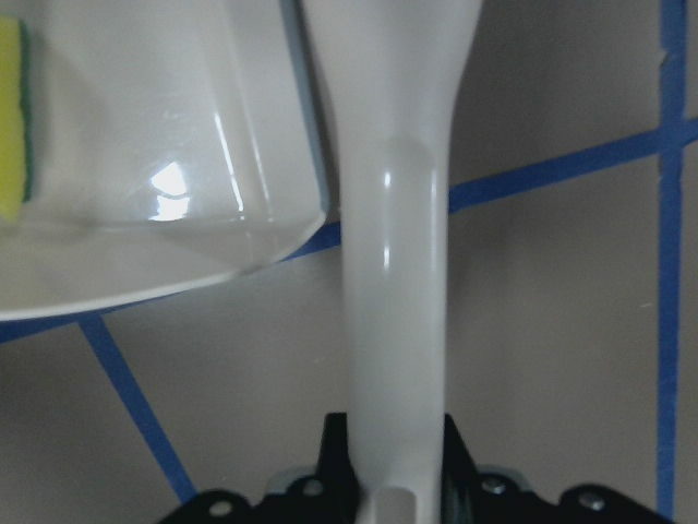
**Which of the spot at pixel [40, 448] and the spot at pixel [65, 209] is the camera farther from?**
The spot at pixel [40, 448].

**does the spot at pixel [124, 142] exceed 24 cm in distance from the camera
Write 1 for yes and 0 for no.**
0

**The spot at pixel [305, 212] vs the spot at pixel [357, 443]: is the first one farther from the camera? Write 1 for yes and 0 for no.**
1

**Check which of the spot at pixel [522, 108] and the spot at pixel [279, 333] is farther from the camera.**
The spot at pixel [279, 333].

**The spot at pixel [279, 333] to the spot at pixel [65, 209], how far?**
9.3 cm.

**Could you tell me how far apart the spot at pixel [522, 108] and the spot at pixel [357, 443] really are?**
13.2 cm.

